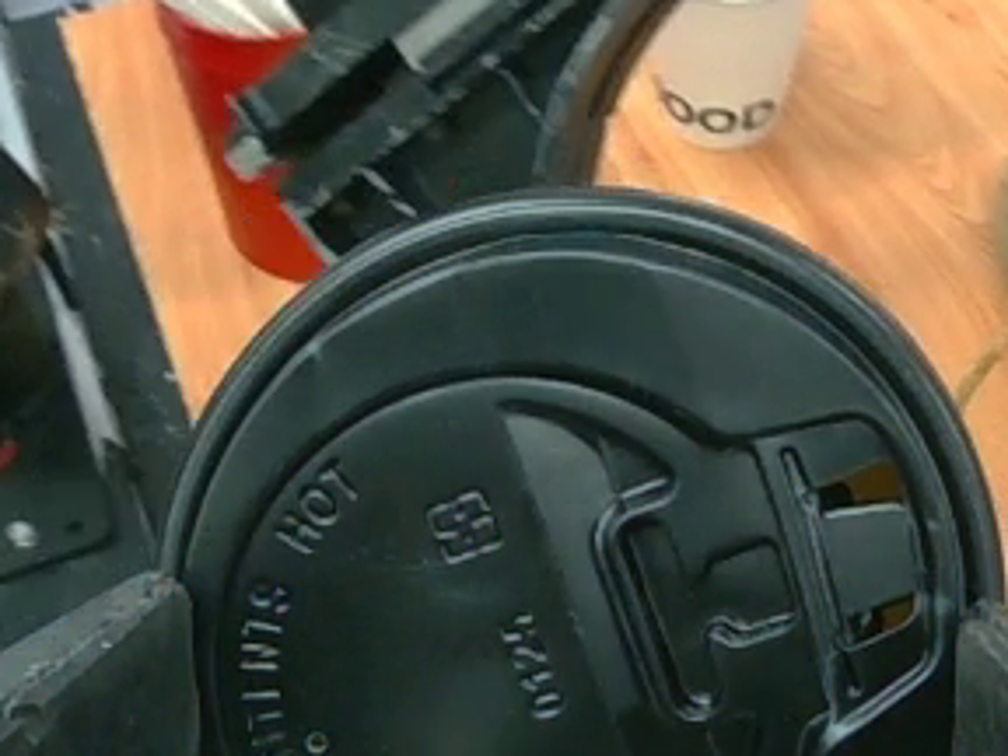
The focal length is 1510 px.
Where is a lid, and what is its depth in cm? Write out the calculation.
Location: (586, 554)
Edge pixels: (205, 667), (999, 560)
Span in pixels = √((999 - 205)² + (667 - 560)²) = 801 px
Real span ≈ 7.7 cm
Depth = focal length · real span / span in pixels = 1510 · 7.7 / 801 = 14.5 cm
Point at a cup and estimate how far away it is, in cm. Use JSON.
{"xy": [733, 43], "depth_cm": 68.9}
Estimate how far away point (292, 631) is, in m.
0.14
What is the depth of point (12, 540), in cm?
63.3
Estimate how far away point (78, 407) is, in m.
0.67
